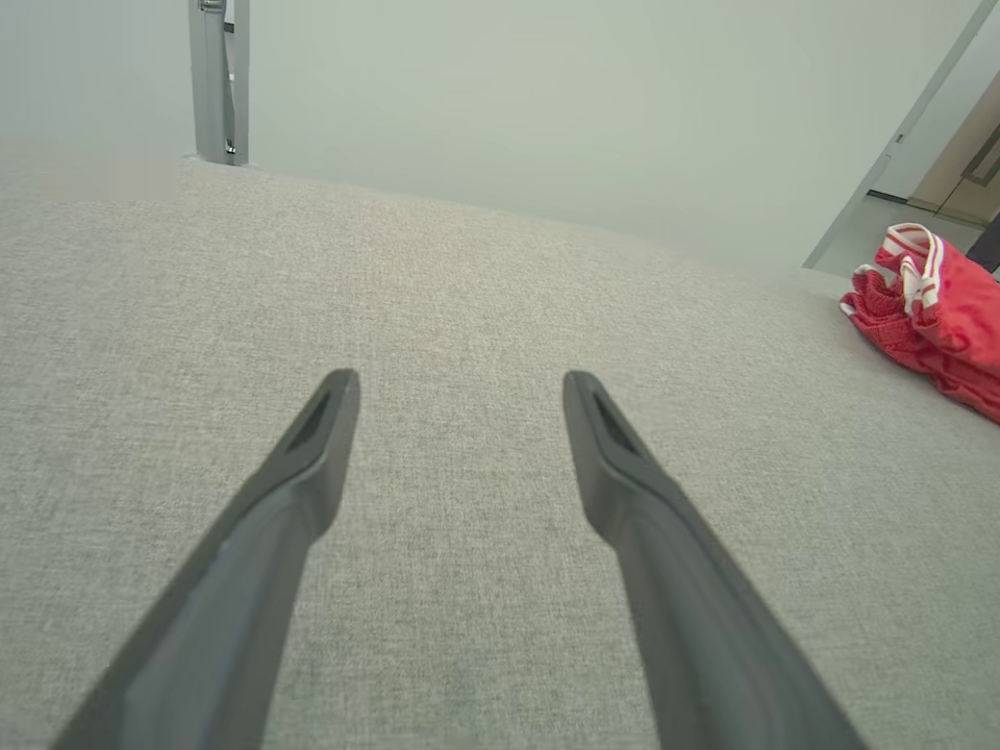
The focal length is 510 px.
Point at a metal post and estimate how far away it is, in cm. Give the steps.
Position in the image: (218, 77)
Endpoints: (192, 82), (248, 82)
Size in the image = 248 - 192 = 56 px
Physical size ≈ 6.4 cm
Depth = focal length × physical size / size in the image = 510 × 6.4 / 56 = 58.3 cm
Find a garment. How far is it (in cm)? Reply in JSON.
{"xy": [985, 355], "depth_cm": 32.8}
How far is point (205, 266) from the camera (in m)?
0.26
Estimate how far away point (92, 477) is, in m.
0.17
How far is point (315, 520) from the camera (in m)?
0.08
